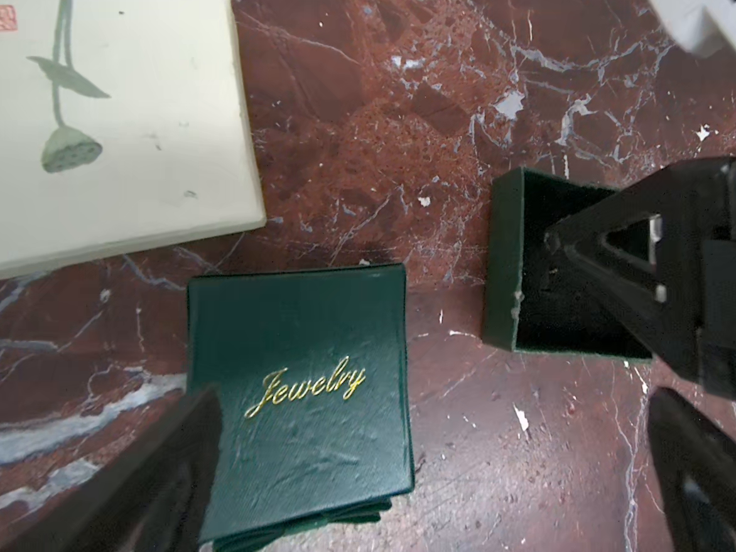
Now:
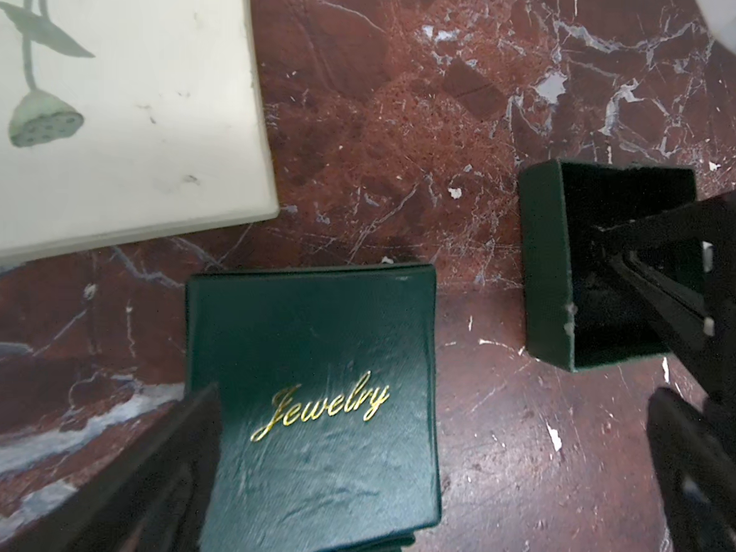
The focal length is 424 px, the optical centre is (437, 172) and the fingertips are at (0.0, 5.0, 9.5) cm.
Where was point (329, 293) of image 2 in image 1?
[311, 289]
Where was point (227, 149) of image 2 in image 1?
[220, 169]
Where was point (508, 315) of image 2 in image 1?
[476, 309]
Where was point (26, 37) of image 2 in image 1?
[54, 84]
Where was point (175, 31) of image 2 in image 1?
[176, 73]
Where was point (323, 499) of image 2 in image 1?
[309, 468]
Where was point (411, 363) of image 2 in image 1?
[384, 349]
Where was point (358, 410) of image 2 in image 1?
[338, 390]
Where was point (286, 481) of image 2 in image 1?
[276, 453]
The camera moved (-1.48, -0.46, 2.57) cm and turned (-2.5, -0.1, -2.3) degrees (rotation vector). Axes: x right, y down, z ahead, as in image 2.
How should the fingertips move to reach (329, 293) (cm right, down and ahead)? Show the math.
Match in image 1: (311, 289)
Lens distortion: small
Without the rotation = (311, 289) rotated by (2.5, 0.1, 2.3) degrees = (309, 264)
Shift in y = 264 - 293 = -29 px
Pixels from centre = 264 - 172 = 92 px
Depth = (focal length * move down - pixels from centre * move ahead) / shift = (424 * (-0.46) - 92 * 2.57) / (-29) = (-195.04 - 236.44) / (-29) = -431.48 / (-29) = 14.9 cm
Right of the camera ~ -3.8 cm
Down from the camera ~ 4.0 cm
Offset = (right, down, depth) - fingertips = (-3.8, 4.0, 14.9) - (0.0, 5.0, 9.5) = (-3.8, -1.0, 5.4) cm
Is that point where the fingertips would close? no
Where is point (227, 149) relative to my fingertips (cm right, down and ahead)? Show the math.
Match in image 1: (220, 169)
Lens distortion: small
Without the rotation = (220, 169) rotated by (2.5, 0.1, 2.3) degrees = (221, 142)
Shift in y = 142 - 149 = -7 px, too small to triangulate
Depth by eye ~ 12.9 cm
Right of the camera = (x - centre x) * depth / focal length = (227 - 437) * 12.9 / 424 = -6.4 cm
Down from the camera = (y - centre y) * depth / focal length = (149 - 172) * 12.9 / 424 = -0.7 cm
Offset = (right, down, depth) - fingertips = (-6.4, -0.7, 12.9) - (0.0, 5.0, 9.5) = (-6.4, -5.7, 3.4) cm
Is that point where the fingertips would close? no
